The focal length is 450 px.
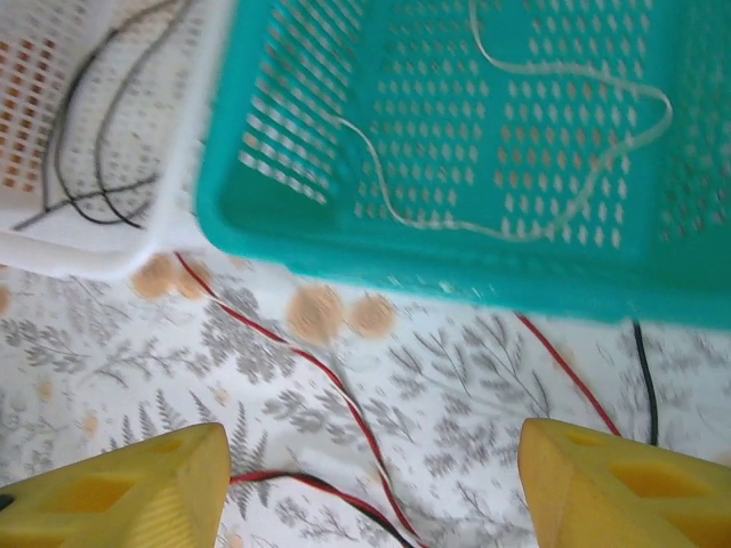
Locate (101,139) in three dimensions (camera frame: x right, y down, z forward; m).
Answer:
(-0.235, -0.118, 0.388)

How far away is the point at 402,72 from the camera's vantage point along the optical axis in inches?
12.37

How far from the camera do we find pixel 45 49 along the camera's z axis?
0.379m

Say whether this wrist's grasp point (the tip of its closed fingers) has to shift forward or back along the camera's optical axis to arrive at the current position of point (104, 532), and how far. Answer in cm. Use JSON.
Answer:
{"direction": "back", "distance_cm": 3.8}

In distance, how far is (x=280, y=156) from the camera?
26.1cm

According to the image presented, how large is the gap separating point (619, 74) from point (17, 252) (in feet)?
1.229

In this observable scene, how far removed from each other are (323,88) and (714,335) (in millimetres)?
271

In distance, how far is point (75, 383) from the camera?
36.5 cm

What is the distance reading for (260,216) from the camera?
0.244 metres

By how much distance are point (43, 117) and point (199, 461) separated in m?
0.435

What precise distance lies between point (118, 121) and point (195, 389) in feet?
0.799

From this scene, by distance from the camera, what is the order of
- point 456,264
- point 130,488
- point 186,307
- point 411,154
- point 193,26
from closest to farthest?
point 130,488 → point 456,264 → point 411,154 → point 186,307 → point 193,26

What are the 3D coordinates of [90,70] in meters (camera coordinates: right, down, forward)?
(-0.254, -0.186, 0.403)

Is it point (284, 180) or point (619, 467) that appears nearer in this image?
point (619, 467)

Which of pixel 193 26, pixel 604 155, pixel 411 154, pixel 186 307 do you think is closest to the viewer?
pixel 604 155

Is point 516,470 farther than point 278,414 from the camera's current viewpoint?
No

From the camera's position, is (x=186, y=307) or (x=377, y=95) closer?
(x=377, y=95)

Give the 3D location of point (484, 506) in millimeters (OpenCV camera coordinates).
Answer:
(69, 138, 262)

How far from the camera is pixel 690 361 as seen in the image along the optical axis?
0.241 m

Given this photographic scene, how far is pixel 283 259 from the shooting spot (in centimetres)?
20.5

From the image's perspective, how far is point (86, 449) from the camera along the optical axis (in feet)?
1.158

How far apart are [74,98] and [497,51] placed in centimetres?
36.8

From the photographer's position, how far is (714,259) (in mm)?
191

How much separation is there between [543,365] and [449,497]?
0.097 m

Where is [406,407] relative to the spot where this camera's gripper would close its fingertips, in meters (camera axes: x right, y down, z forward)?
(0.022, 0.049, 0.190)

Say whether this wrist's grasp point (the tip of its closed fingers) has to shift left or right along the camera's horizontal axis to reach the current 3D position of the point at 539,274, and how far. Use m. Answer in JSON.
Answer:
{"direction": "right", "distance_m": 0.065}

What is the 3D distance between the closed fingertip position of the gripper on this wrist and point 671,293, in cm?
12.8
